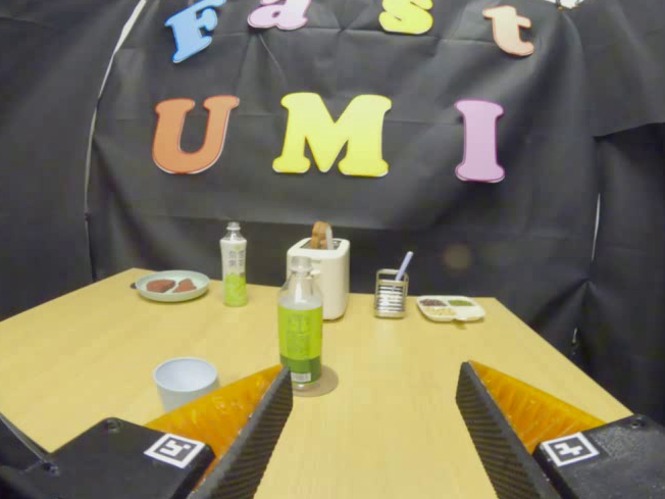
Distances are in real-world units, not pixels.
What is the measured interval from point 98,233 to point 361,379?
1.12 meters

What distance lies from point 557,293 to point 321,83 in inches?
43.47

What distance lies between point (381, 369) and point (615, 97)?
1.15 metres

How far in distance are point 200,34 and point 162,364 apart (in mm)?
1257

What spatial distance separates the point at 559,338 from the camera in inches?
36.24

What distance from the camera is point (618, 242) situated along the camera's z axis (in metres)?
0.73

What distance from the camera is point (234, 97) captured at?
93.3 centimetres

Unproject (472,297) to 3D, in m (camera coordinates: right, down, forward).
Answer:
(0.437, 0.178, 0.961)

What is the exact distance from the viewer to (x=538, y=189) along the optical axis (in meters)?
0.88

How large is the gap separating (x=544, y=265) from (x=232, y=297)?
93.4 cm

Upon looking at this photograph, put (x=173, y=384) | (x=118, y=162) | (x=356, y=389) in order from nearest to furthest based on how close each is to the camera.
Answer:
(x=173, y=384), (x=356, y=389), (x=118, y=162)

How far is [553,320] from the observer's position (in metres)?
0.92

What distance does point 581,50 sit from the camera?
0.73 metres

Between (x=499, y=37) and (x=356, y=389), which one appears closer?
(x=356, y=389)

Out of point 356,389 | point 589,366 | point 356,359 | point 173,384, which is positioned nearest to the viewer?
point 173,384

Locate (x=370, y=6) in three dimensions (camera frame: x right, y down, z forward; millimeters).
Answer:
(92, -981, 841)

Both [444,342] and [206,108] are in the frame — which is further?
[206,108]

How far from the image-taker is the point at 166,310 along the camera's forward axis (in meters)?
0.68

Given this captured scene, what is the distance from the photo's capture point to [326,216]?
37.99 inches

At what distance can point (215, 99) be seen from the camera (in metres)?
0.94

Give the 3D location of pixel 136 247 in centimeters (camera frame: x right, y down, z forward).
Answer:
(-71.1, -0.2, 102.6)

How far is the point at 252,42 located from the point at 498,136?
915 mm
